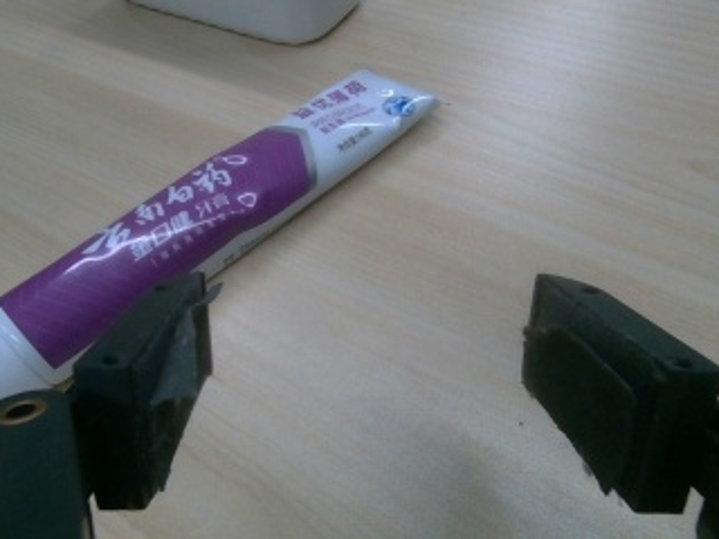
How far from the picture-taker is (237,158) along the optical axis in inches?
6.49

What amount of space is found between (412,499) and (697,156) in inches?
6.82

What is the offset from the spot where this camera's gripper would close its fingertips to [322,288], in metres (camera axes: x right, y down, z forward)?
(-0.013, 0.000, 0.053)

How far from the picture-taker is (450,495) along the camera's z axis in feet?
0.426

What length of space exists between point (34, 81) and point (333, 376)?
8.81 inches

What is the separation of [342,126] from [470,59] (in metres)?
0.095

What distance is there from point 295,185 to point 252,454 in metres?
0.089

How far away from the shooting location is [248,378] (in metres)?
0.148

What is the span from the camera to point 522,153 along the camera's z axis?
7.96 inches

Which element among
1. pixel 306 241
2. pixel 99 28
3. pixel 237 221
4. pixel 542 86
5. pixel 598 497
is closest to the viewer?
pixel 598 497

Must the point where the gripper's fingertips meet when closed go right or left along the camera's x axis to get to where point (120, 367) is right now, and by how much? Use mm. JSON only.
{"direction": "left", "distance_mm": 32}

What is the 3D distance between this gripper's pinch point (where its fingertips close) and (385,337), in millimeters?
46

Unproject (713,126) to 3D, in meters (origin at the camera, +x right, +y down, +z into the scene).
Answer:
(0.145, -0.058, 0.210)

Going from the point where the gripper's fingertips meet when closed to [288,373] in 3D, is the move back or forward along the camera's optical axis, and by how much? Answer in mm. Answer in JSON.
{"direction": "forward", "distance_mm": 36}

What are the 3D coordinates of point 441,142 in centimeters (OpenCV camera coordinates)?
(3.4, -5.3, 20.7)

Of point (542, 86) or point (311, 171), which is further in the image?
point (542, 86)

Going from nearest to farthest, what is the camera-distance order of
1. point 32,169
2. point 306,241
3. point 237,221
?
1. point 237,221
2. point 306,241
3. point 32,169

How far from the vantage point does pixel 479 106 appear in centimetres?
21.9

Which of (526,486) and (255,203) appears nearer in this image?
(526,486)

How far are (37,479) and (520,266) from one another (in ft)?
0.501

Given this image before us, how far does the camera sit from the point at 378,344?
0.154 meters

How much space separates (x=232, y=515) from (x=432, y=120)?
170mm

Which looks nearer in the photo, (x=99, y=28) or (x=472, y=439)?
(x=472, y=439)

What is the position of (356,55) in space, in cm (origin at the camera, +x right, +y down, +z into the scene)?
(-0.2, -10.7, 24.4)

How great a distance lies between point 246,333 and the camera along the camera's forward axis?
0.157 meters

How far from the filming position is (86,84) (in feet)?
0.772

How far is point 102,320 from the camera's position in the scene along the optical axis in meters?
0.136
